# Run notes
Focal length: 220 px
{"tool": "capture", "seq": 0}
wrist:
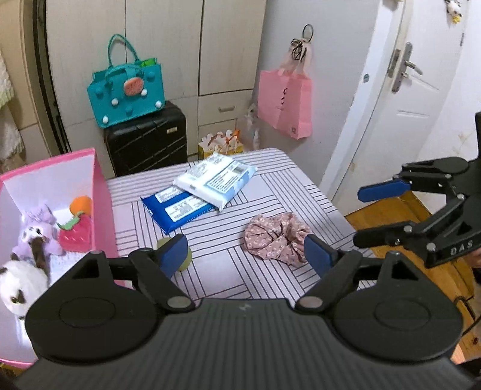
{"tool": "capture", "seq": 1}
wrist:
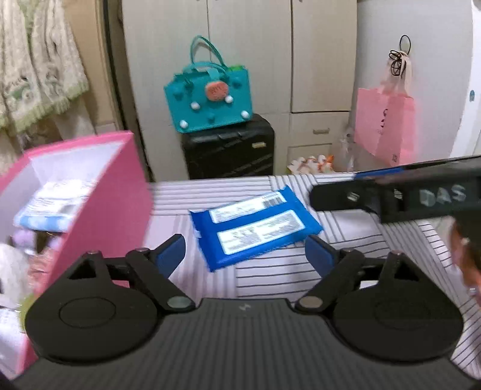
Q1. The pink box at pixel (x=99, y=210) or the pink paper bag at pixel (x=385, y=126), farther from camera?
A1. The pink paper bag

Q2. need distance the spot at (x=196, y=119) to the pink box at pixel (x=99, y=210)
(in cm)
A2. 68.3 cm

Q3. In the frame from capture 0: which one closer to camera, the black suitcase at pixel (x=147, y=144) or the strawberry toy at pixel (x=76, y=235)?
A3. The strawberry toy

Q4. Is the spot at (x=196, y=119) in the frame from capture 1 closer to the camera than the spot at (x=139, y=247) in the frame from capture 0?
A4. Nope

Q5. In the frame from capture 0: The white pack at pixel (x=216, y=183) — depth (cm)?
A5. 36.8 cm

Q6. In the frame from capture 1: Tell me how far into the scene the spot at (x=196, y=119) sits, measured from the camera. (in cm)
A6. 78.2 cm

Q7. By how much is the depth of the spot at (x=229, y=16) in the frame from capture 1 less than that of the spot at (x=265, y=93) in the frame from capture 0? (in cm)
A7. 30.2 cm

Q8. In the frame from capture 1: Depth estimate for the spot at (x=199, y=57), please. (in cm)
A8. 79.8 cm

